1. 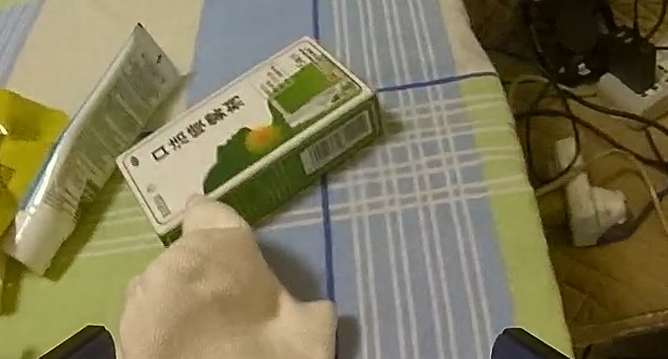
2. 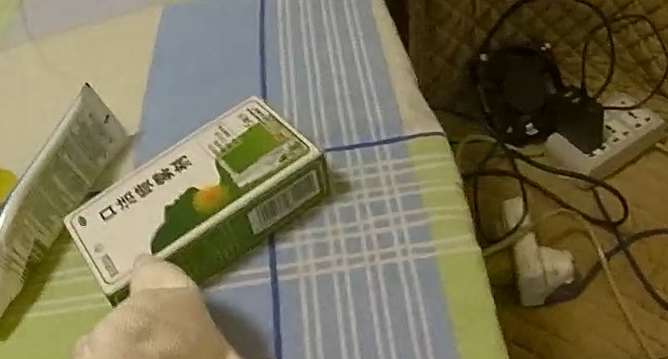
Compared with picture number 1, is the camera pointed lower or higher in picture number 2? Higher
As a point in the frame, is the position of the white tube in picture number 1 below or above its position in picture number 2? Above
